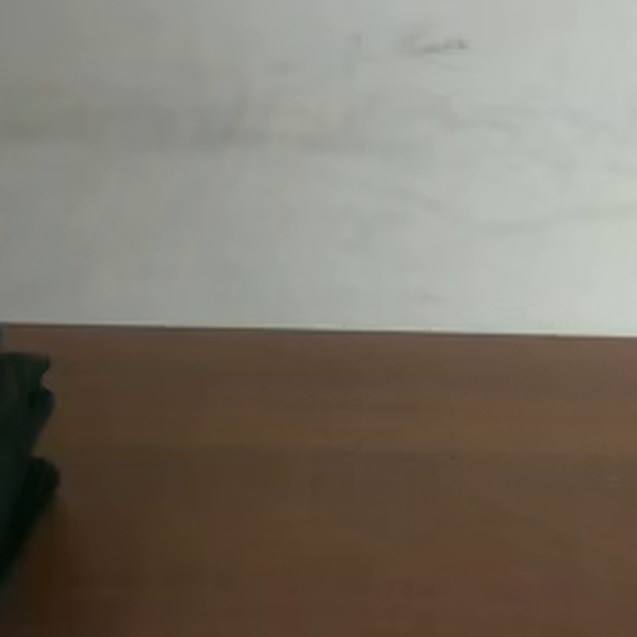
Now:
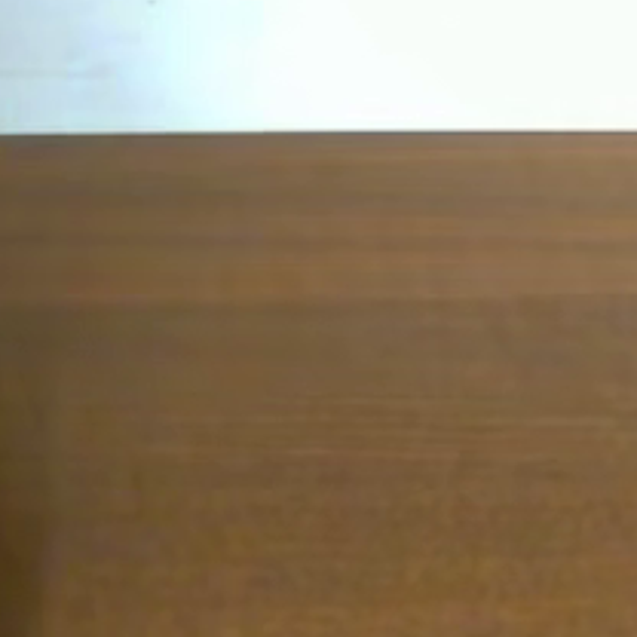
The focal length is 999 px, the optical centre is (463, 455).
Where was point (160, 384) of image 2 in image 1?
[257, 508]
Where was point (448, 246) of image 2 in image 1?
[544, 418]
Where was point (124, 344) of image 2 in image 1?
[225, 477]
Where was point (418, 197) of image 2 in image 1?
[514, 382]
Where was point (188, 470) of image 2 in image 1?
[277, 576]
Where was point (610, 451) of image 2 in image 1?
out of view
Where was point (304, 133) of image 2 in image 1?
[409, 334]
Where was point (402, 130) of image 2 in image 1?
[500, 336]
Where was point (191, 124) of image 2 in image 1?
[306, 324]
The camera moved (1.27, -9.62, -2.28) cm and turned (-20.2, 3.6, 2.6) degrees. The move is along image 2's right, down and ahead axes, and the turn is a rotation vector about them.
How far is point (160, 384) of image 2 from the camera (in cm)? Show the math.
Same point in image 1: (257, 508)
Lens distortion: small
Without the rotation = (257, 508) rotated by (20.2, -3.6, -2.6) degrees = (174, 156)
Shift in y = 156 − 384 = -228 px
Pixels from centre = 156 − 455 = -299 px
Depth = (focal length × move down − pixels from centre × move ahead) ÷ shift = (999 × (-9.62) − (-299) × (-2.28)) ÷ (-228) = (-9610.38 − 681.72) ÷ (-228) = -10292.1 ÷ (-228) = 45.1 cm
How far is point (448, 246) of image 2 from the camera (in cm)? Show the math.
Same point in image 1: (544, 418)
Lens distortion: small
Without the rotation = (544, 418) rotated by (20.2, -3.6, -2.6) degrees = (474, 43)
Shift in y = 43 − 246 = -203 px
Pixels from centre = 43 − 455 = -412 px
Depth = (focal length × move down − pixels from centre × move ahead) ÷ shift = (999 × (-9.62) − (-412) × (-2.28)) ÷ (-203) = (-9610.38 − 939.36) ÷ (-203) = -10549.74 ÷ (-203) = 52.0 cm
